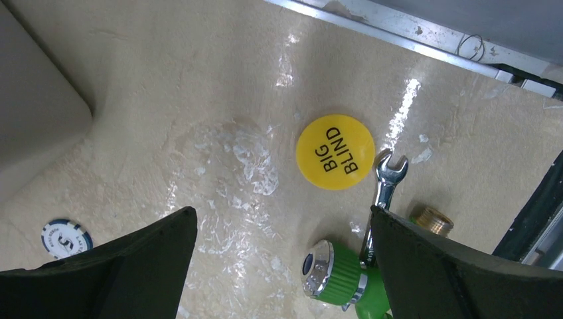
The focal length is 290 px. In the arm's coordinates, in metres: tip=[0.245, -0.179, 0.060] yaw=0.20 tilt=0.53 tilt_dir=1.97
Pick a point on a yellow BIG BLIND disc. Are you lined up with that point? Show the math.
Yellow BIG BLIND disc: at (335, 151)
Spot straight below the gripper: (292, 180)
Error right in the picture ≈ 0.027 m
Error up in the picture ≈ 0.022 m
Picture right, in the arm's axes = (cos(yaw), sin(yaw)) = (cos(0.20), sin(0.20)) = (0.980, 0.199)
Picture up, in the arm's axes = (-sin(yaw), cos(yaw)) = (-0.199, 0.980)
Move = error right × picture right + error up × picture up = 0.027 × (0.980, 0.199) + 0.022 × (-0.199, 0.980) = (0.022, 0.027) m
New position = tip + move = (0.245, -0.179) + (0.022, 0.027) = (0.267, -0.152) m
Length of the move = √(0.022² + 0.027²) = 0.035 m
Lined up (within 0.02 m)? 0.035 ≥ 0.02, so no
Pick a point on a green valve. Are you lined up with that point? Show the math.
Green valve: at (335, 272)
Spot straight below the gripper: (292, 180)
Error right in the picture ≈ 0.030 m
Error up in the picture ≈ -0.049 m
Picture right, in the arm's axes = (cos(yaw), sin(yaw)) = (cos(0.20), sin(0.20)) = (0.980, 0.199)
Picture up, in the arm's axes = (-sin(yaw), cos(yaw)) = (-0.199, 0.980)
Move = error right × picture right + error up × picture up = 0.030 × (0.980, 0.199) + (-0.049) × (-0.199, 0.980) = (0.039, -0.042) m
New position = tip + move = (0.245, -0.179) + (0.039, -0.042) = (0.284, -0.221) m
Length of the move = √(0.039² + (-0.042)²) = 0.057 m
Lined up (within 0.02 m)? 0.057 ≥ 0.02, so no
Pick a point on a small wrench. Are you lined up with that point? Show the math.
Small wrench: at (385, 183)
Spot straight below the gripper: (292, 180)
Error right in the picture ≈ 0.060 m
Error up in the picture ≈ 0.001 m
Picture right, in the arm's axes = (cos(yaw), sin(yaw)) = (cos(0.20), sin(0.20)) = (0.980, 0.199)
Picture up, in the arm's axes = (-sin(yaw), cos(yaw)) = (-0.199, 0.980)
Move = error right × picture right + error up × picture up = 0.060 × (0.980, 0.199) + 0.001 × (-0.199, 0.980) = (0.059, 0.013) m
New position = tip + move = (0.245, -0.179) + (0.059, 0.013) = (0.304, -0.166) m
Length of the move = √(0.059² + 0.013²) = 0.060 m
Lined up (within 0.02 m)? 0.060 ≥ 0.02, so no
